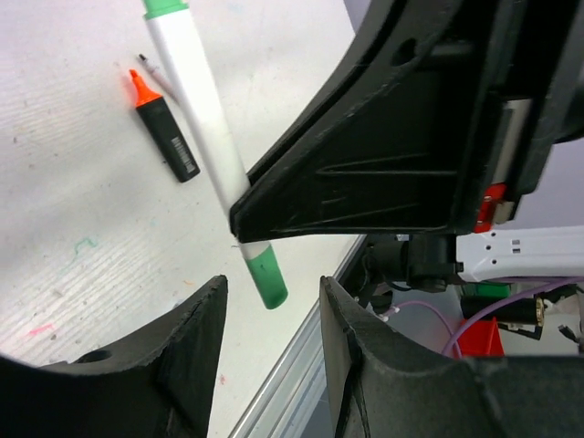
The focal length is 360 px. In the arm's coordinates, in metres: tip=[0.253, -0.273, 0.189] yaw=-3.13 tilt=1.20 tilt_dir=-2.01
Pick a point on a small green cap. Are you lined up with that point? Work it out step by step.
Small green cap: pixel (265, 269)
Where the gripper would land, going straight down: (270, 280)
Error right in the image ≈ -0.005 m
Error up in the image ≈ 0.005 m
Image right, in the arm's axes = (cos(yaw), sin(yaw)) = (cos(-3.13), sin(-3.13)) = (-1.000, -0.012)
Image up, in the arm's axes = (-sin(yaw), cos(yaw)) = (0.012, -1.000)
Move = error right × image right + error up × image up = -0.005 × (-1.000, -0.012) + 0.005 × (0.012, -1.000) = (0.005, -0.005) m
Goal = tip + move = (0.253, -0.273) + (0.005, -0.005) = (0.258, -0.278) m
Length of the move = √(0.005² + (-0.005)²) = 0.007 m
Lined up (within 0.02 m)? 0.007 < 0.02, so yes
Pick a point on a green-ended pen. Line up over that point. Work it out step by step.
Green-ended pen: pixel (169, 18)
Where the gripper would land, going straight down: (270, 280)
Error right in the image ≈ -0.066 m
Error up in the image ≈ 0.071 m
Image right, in the arm's axes = (cos(yaw), sin(yaw)) = (cos(-3.13), sin(-3.13)) = (-1.000, -0.012)
Image up, in the arm's axes = (-sin(yaw), cos(yaw)) = (0.012, -1.000)
Move = error right × image right + error up × image up = -0.066 × (-1.000, -0.012) + 0.071 × (0.012, -1.000) = (0.067, -0.070) m
Goal = tip + move = (0.253, -0.273) + (0.067, -0.070) = (0.320, -0.343) m
Length of the move = √(0.067² + (-0.070)²) = 0.097 m
Lined up before the move (within 0.02 m)? 0.097 ≥ 0.02, so no
